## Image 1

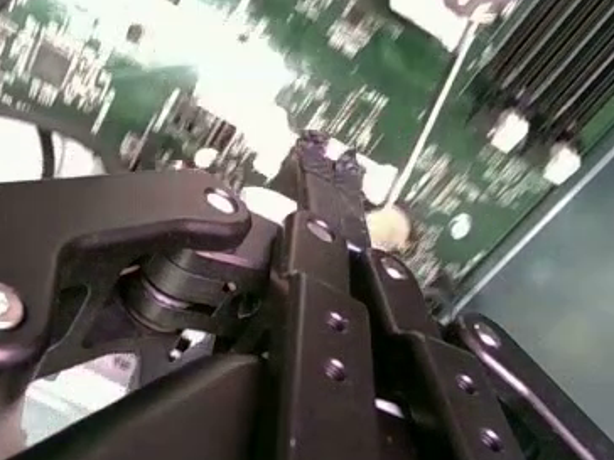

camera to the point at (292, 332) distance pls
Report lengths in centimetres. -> Around 8.6 cm
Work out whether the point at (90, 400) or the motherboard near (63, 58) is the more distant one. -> The motherboard near (63, 58)
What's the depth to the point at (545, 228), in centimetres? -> Around 22.9 cm
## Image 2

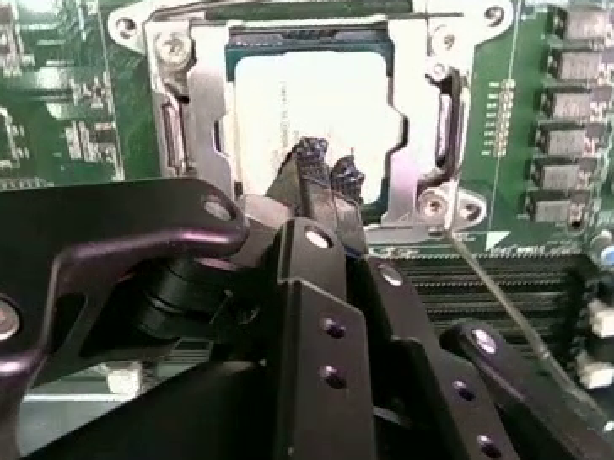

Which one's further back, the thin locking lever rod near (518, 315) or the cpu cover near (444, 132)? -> The thin locking lever rod
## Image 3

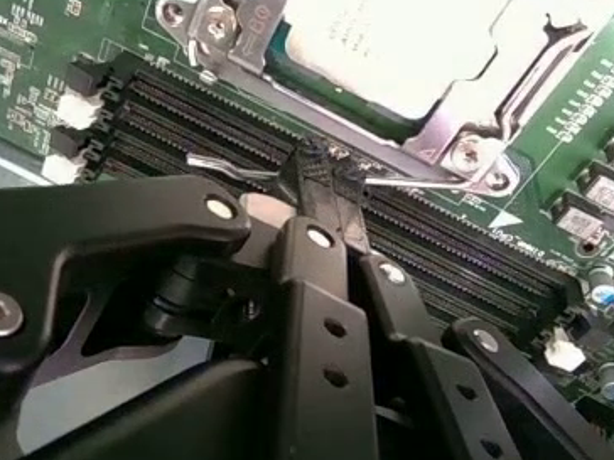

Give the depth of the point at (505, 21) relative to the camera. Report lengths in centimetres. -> Around 14.9 cm
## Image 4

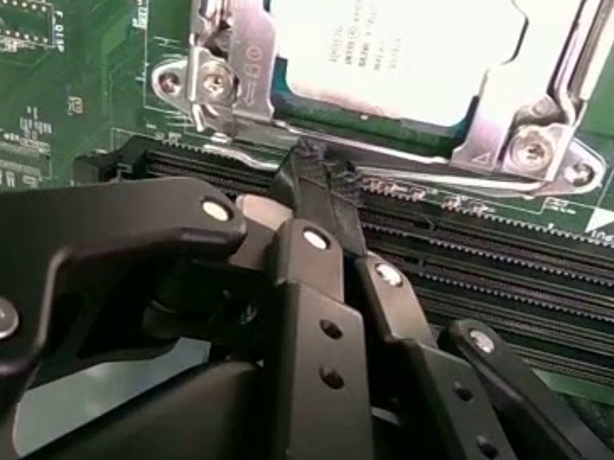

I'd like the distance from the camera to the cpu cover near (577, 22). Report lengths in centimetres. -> Around 12.9 cm
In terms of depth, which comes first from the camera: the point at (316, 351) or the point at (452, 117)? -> The point at (316, 351)
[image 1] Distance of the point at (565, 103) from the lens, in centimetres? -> Around 21.1 cm
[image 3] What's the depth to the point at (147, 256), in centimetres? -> Around 9.7 cm
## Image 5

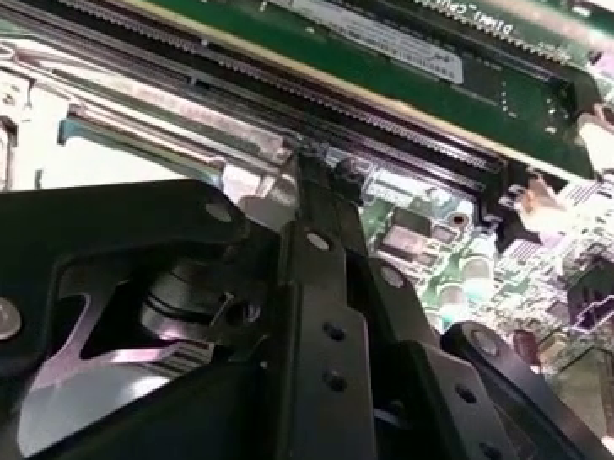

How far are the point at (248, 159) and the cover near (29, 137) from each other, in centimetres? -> Around 5.5 cm
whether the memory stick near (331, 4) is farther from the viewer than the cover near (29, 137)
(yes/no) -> No
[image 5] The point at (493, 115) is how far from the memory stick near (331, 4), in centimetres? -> Around 3.5 cm
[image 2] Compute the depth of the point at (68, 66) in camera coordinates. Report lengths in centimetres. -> Around 17.6 cm
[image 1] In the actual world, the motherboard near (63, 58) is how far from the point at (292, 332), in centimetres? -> Around 15.9 cm
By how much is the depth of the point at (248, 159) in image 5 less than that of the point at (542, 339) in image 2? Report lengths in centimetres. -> 5.8 cm
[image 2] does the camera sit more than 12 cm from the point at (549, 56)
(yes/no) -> Yes
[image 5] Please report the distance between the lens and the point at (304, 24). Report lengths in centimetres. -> Around 11.5 cm
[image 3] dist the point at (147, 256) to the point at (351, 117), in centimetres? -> Around 8.8 cm
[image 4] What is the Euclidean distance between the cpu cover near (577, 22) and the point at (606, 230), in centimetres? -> Around 5.0 cm
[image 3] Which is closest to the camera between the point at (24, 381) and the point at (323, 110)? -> The point at (24, 381)
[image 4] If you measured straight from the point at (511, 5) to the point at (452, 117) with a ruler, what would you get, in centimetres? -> Around 2.4 cm
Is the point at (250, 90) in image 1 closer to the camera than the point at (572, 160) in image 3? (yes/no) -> No
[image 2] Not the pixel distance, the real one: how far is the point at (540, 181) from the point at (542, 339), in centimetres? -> Around 5.9 cm
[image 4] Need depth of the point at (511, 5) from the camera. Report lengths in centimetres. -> Around 12.8 cm
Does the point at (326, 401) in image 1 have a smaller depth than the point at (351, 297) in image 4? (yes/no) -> Yes
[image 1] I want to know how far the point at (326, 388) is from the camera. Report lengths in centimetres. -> Around 7.9 cm
